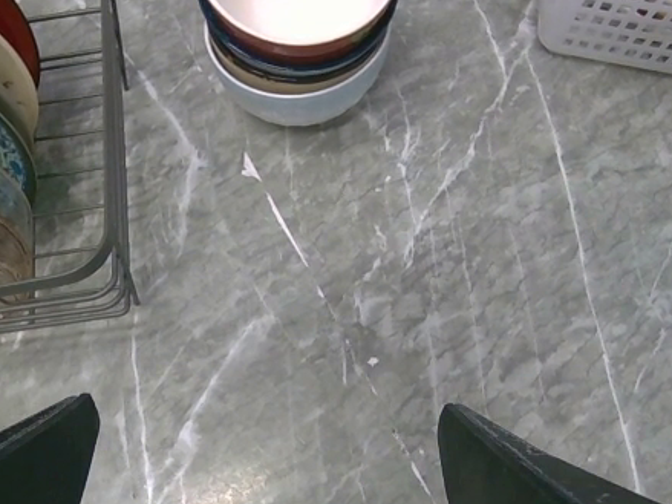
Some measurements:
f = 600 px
Poking the rack near x=88, y=216 so it moves toward the image's vertical centre line: right or left side?
left
To fix the centring error on the rack near x=88, y=216, should the camera be rotated left or right?
left
